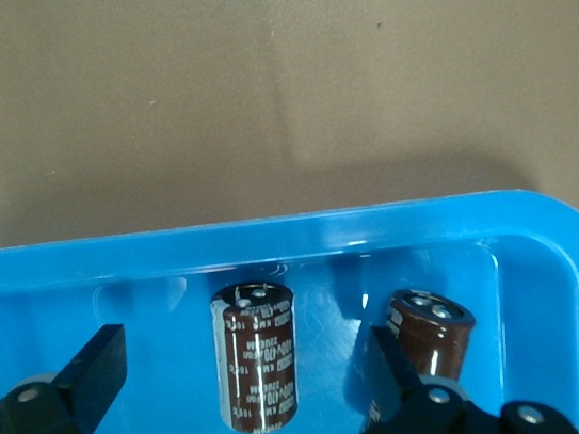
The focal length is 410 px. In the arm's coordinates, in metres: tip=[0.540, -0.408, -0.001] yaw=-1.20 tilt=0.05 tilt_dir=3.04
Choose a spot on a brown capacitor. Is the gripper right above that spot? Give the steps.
Brown capacitor: pixel (255, 355)
Going straight down, the gripper lands at: (247, 348)
Error right in the picture ≈ 0.005 m
Error up in the picture ≈ 0.010 m
Picture right, in the arm's axes = (cos(yaw), sin(yaw)) = (cos(-1.20), sin(-1.20)) = (0.362, -0.932)
Picture up, in the arm's axes = (-sin(yaw), cos(yaw)) = (0.932, 0.362)
Move = error right × picture right + error up × picture up = 0.005 × (0.362, -0.932) + 0.010 × (0.932, 0.362) = (0.011, -0.001) m
Target = tip + move = (0.540, -0.408) + (0.011, -0.001) = (0.551, -0.409) m
Distance to move = √(0.011² + (-0.001)²) = 0.011 m
Lined up (within 0.02 m)? 0.011 < 0.02, so yes
